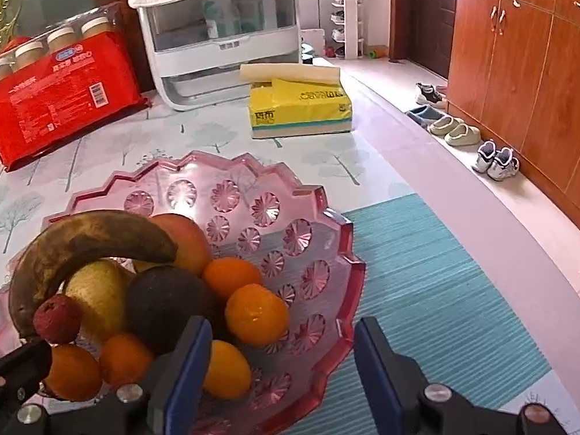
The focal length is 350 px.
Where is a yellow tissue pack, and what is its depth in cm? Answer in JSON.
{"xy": [282, 107], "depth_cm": 43.3}
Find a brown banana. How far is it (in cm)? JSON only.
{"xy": [77, 240], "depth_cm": 20.1}
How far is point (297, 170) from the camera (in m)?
0.407
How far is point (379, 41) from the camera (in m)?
2.951
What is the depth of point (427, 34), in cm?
256.2
